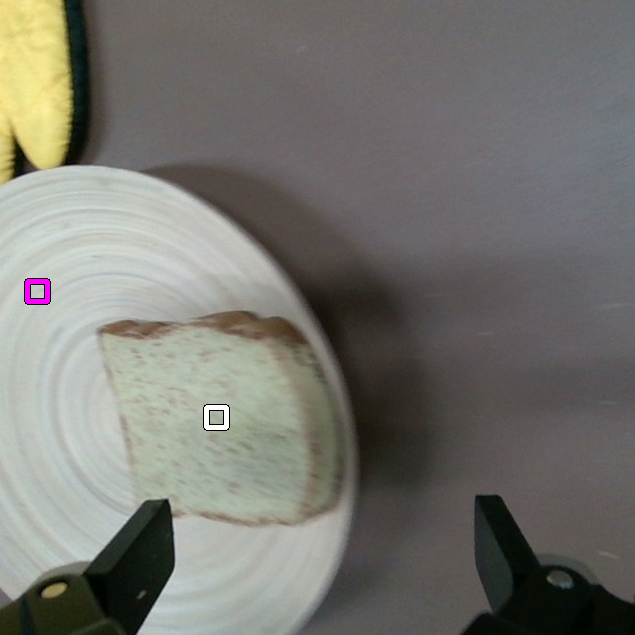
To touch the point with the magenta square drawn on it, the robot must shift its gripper 7.2 inches to the left, 2.3 inches up and 6.1 inches forward.
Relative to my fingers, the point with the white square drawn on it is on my left.
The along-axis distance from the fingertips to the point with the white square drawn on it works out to 4.1 inches.
